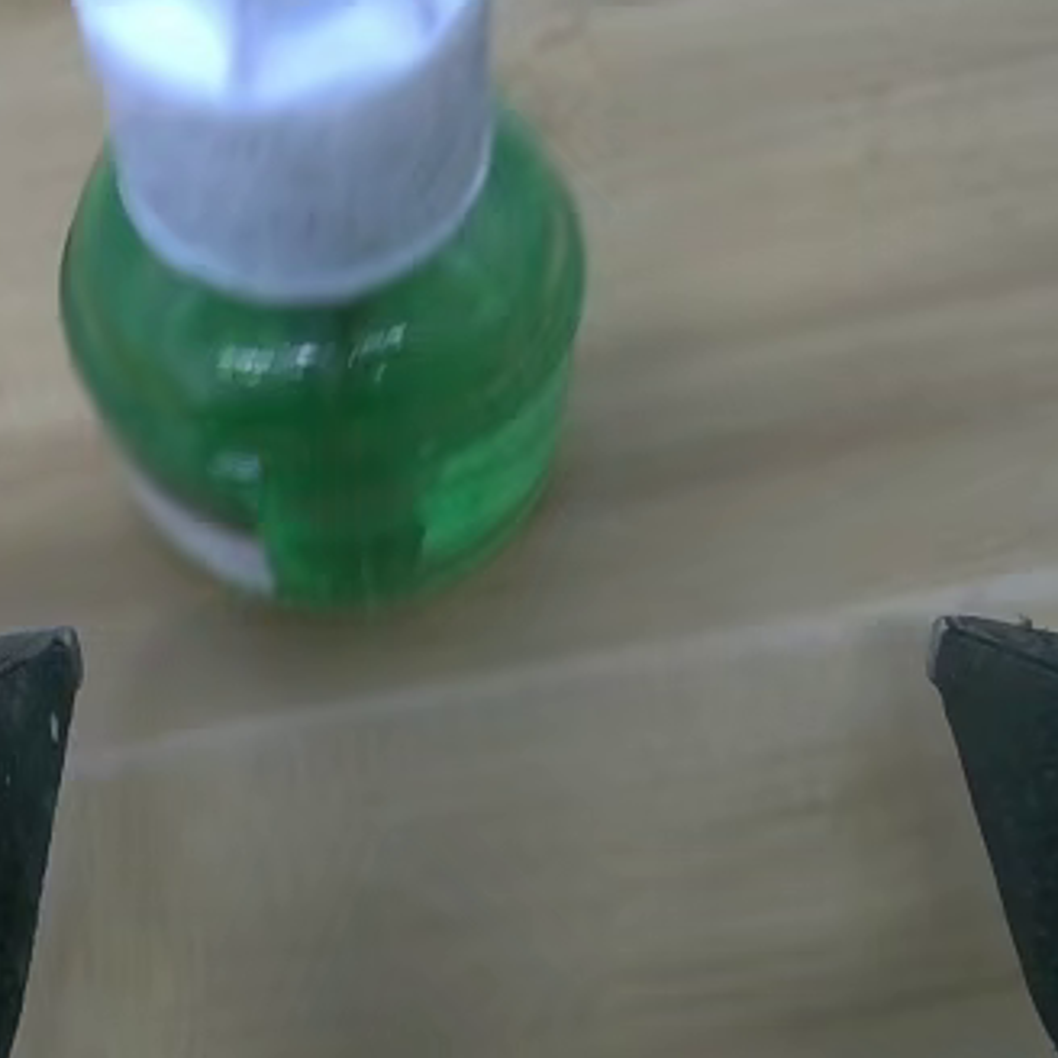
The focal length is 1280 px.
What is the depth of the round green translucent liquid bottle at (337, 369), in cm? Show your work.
Real size ≈ 3.6 cm
Opposite edges: (95, 398), (572, 343)
Apparent size = √((572 - 95)² + (398 - 343)²) = 480 px
Distance = focal length × real size / apparent size = 1280 × 3.6 / 480 = 9.6 cm
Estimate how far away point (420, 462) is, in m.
0.09
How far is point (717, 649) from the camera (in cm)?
11.5
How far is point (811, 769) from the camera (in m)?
0.11
